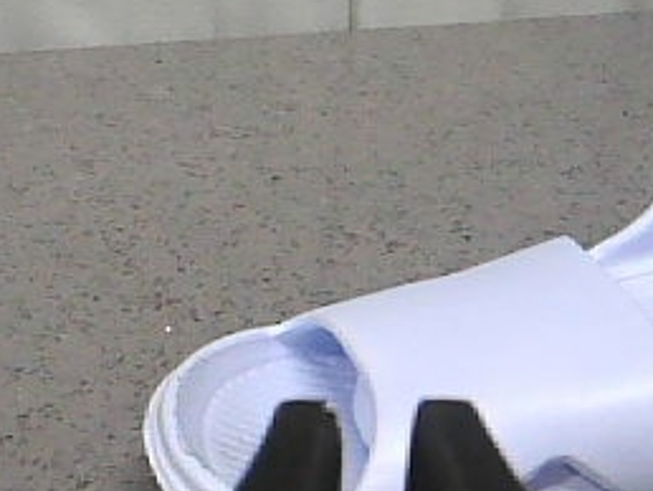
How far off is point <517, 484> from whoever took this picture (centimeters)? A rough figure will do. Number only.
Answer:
10
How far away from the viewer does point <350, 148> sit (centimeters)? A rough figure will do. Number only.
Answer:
53
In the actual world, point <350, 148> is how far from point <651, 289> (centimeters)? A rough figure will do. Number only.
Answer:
20
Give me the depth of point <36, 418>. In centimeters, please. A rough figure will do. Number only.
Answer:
36
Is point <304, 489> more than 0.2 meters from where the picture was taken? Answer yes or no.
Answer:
No
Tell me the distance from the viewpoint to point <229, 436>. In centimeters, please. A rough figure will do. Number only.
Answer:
30
